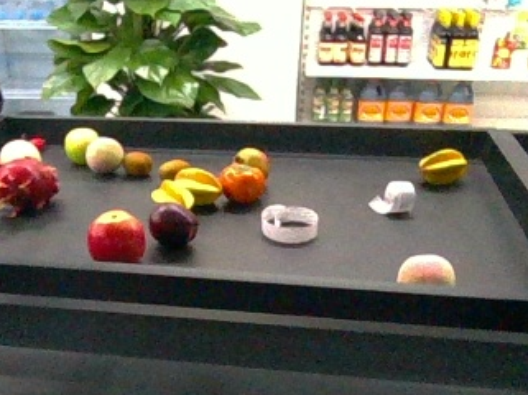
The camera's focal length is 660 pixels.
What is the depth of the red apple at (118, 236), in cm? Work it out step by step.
Physical size ~ 9.0 cm
Opposite edges: (88, 236), (143, 236)
Apparent size = 143 - 88 = 55 px
Distance from the camera = focal length * physical size / apparent size = 660 * 9.0 / 55 = 108.0 cm
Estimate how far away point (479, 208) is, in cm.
123.4
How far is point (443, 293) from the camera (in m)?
0.846
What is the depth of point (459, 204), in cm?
124.6
